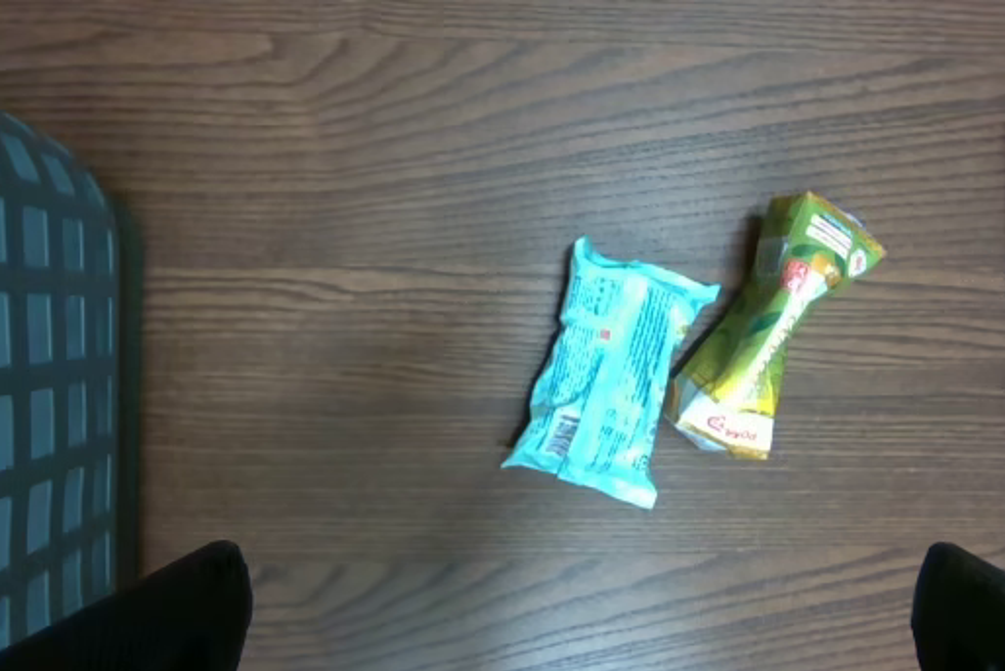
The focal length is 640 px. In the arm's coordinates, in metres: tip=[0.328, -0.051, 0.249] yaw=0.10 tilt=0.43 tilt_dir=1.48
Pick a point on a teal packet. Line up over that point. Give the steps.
Teal packet: at (632, 306)
Where the gripper would land: (528, 402)
Gap right in the image ~ 0.052 m
Gap up in the image ~ 0.051 m
Image right, in the arm's axes = (cos(yaw), sin(yaw)) = (cos(0.10), sin(0.10)) = (0.995, 0.100)
Image up, in the arm's axes = (-sin(yaw), cos(yaw)) = (-0.100, 0.995)
Move = gap right * image right + gap up * image up = 0.052 * (0.995, 0.100) + 0.051 * (-0.100, 0.995) = (0.047, 0.056) m
New position = tip + move = (0.328, -0.051) + (0.047, 0.056) = (0.375, 0.005) m
Length of the move = sqrt(0.047**2 + 0.056**2) = 0.073 m
Lined up before moving (within 0.02 m)? 0.073 >= 0.02, so no
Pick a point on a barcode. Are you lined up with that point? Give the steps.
Barcode: at (566, 423)
Where the gripper would land: (528, 402)
Gap right in the image ~ 0.019 m
Gap up in the image ~ -0.009 m
Image right, in the arm's axes = (cos(yaw), sin(yaw)) = (cos(0.10), sin(0.10)) = (0.995, 0.100)
Image up, in the arm's axes = (-sin(yaw), cos(yaw)) = (-0.100, 0.995)
Move = gap right * image right + gap up * image up = 0.019 * (0.995, 0.100) + (-0.009) * (-0.100, 0.995) = (0.020, -0.007) m
New position = tip + move = (0.328, -0.051) + (0.020, -0.007) = (0.348, -0.058) m
Length of the move = sqrt(0.020**2 + (-0.007)**2) = 0.021 m
Lined up (within 0.02 m)? 0.021 >= 0.02, so no
